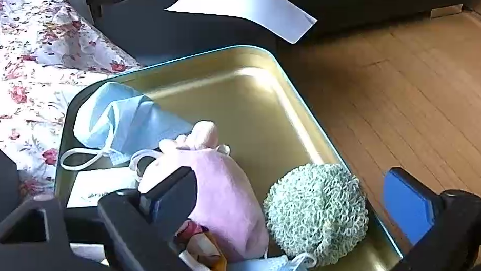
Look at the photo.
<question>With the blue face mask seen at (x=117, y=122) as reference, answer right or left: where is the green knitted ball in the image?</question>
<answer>Right</answer>
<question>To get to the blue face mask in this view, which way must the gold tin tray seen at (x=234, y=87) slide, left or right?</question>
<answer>Left</answer>
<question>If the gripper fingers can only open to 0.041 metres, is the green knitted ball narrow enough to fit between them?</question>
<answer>No</answer>
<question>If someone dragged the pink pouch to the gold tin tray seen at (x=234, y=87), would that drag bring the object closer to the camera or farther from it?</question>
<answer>Farther</answer>
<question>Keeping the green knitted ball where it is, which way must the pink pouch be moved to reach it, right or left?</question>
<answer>Right</answer>
